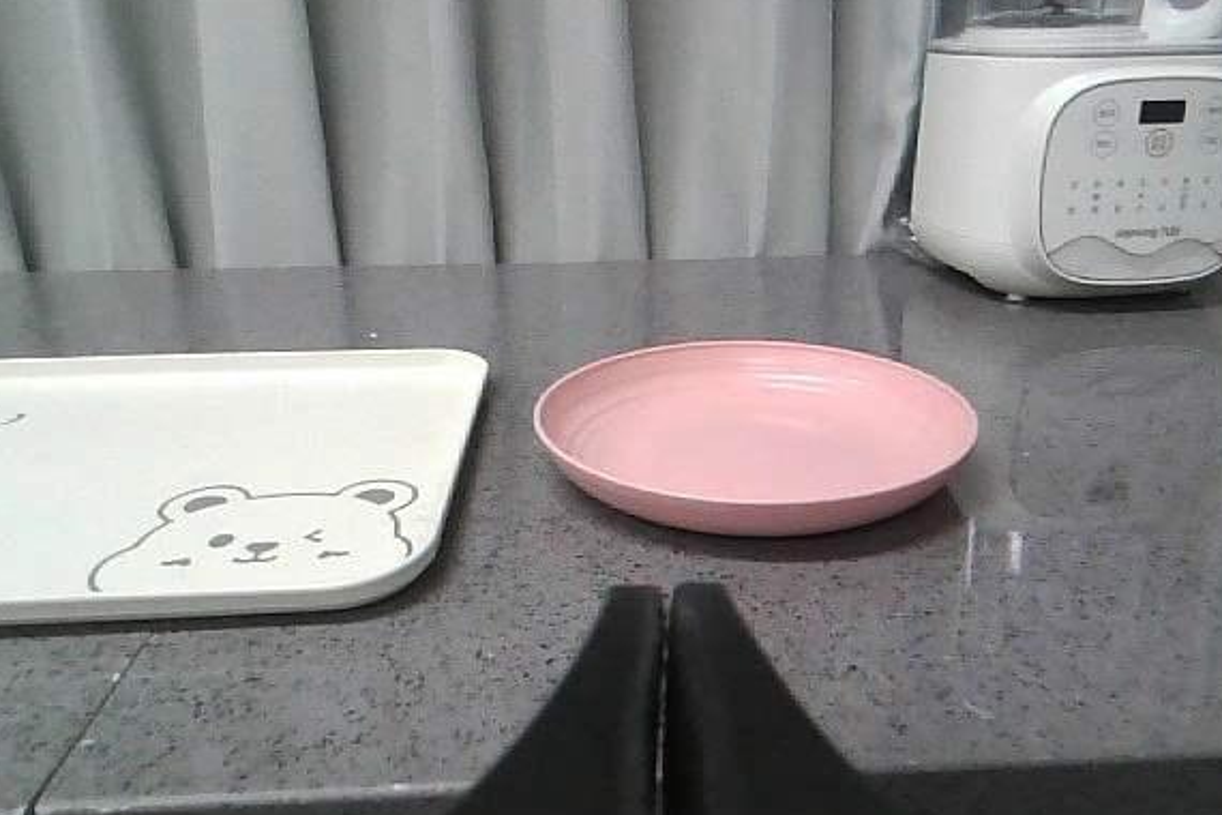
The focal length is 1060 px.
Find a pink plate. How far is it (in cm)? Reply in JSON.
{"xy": [699, 436], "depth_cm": 50.2}
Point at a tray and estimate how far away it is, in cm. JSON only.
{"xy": [209, 483], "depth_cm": 46.7}
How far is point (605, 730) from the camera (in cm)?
8.5
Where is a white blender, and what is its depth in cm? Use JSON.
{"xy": [1090, 131], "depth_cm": 67.2}
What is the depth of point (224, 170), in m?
0.85
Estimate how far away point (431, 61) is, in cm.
83.1
